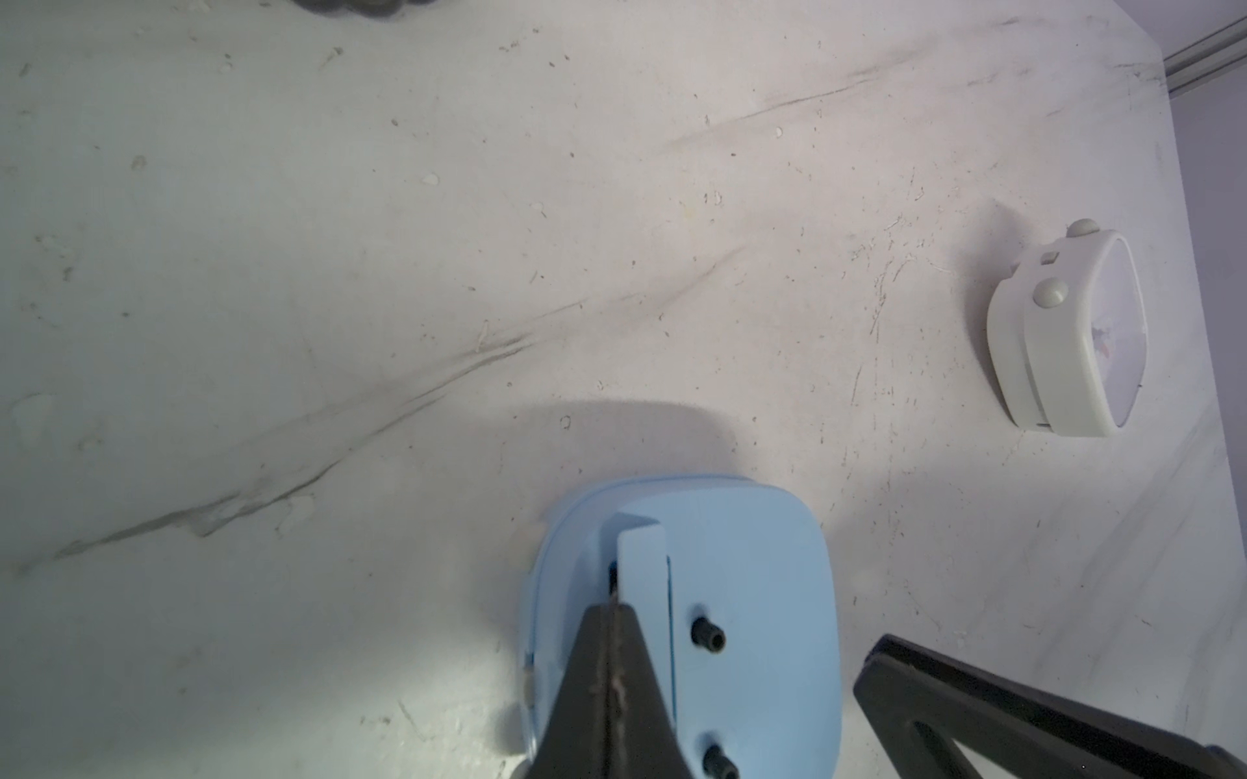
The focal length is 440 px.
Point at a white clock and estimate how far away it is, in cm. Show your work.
Location: (1067, 328)
Opposite edges: (1067, 235), (1067, 435)
Size in the image = 435 − 235 = 200 px
Real size ≈ 10.0 cm
Depth = focal length × real size ÷ size in the image = 440 × 10.0 ÷ 200 = 22.0 cm
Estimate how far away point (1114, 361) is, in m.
0.25
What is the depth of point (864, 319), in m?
0.21
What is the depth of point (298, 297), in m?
0.12
